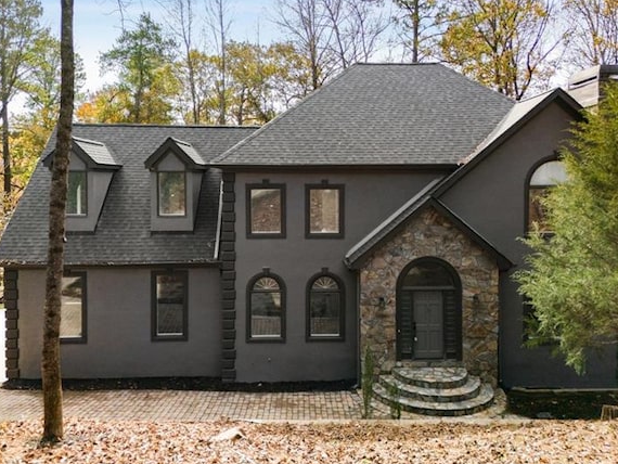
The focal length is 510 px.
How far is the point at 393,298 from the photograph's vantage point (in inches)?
484

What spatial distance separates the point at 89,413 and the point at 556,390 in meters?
10.8

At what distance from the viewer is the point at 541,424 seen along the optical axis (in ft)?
30.5

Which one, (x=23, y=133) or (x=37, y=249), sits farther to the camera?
(x=23, y=133)

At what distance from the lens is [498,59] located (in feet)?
76.8

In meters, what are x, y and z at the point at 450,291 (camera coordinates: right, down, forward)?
(3.43, 1.43, 12.41)

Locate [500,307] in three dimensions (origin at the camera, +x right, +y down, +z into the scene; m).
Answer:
(4.78, 1.88, 12.76)

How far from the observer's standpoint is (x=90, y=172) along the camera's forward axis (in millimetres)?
14121

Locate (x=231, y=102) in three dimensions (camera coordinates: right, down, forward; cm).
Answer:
(-442, -739, 2957)

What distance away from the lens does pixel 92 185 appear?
46.3 feet

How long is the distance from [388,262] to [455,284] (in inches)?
67.1

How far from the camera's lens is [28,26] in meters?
26.8

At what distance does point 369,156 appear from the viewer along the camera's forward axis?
43.5 ft

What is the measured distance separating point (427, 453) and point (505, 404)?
4972 millimetres

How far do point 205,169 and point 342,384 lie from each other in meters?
6.90

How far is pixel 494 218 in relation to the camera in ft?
41.9

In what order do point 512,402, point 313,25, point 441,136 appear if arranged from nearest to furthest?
point 512,402 < point 441,136 < point 313,25

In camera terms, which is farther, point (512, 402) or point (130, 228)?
point (130, 228)

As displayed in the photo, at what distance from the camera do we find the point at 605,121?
8.52m

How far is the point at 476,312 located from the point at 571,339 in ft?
10.4

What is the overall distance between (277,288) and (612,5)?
1958 centimetres

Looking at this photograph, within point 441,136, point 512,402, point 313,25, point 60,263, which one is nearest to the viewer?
point 60,263

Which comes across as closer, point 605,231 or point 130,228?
point 605,231
